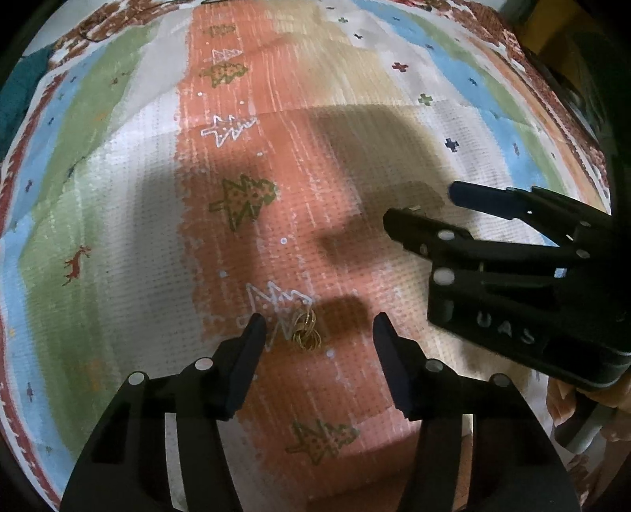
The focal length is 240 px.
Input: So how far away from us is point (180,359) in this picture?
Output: I'd estimate 109 mm.
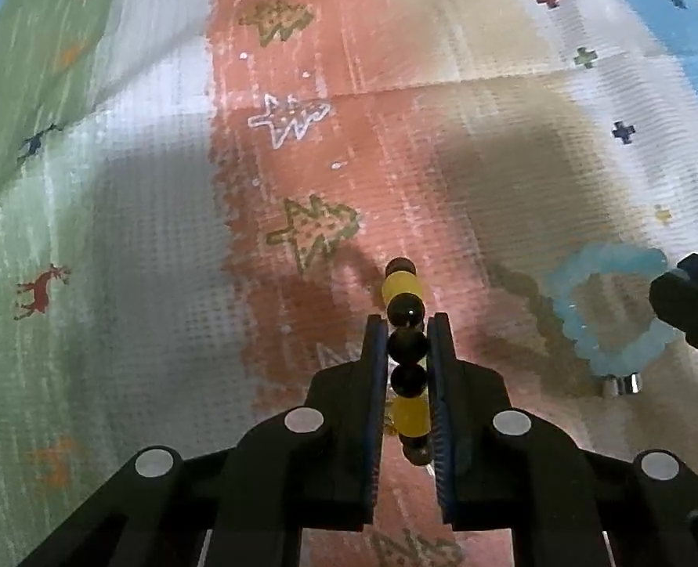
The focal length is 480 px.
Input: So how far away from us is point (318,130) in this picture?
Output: I'd estimate 234 mm.
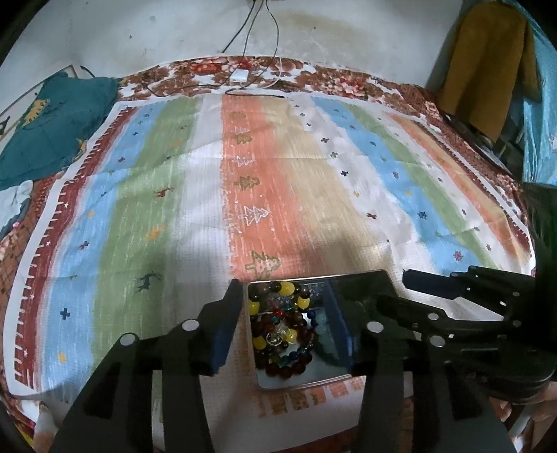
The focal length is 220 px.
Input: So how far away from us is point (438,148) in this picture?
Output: I'd estimate 650 mm.
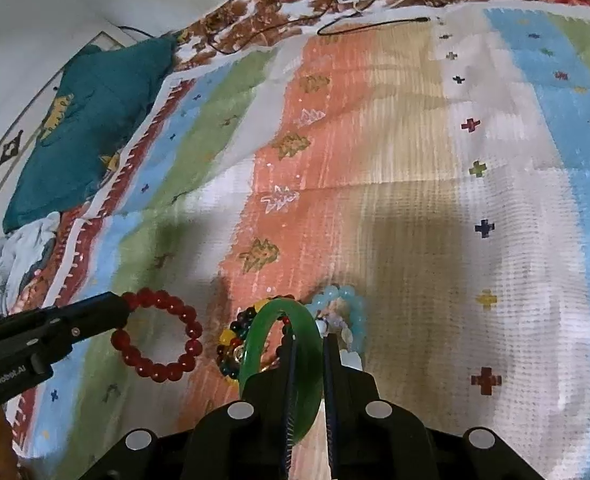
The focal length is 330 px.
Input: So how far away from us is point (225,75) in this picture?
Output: I'd estimate 595 mm.
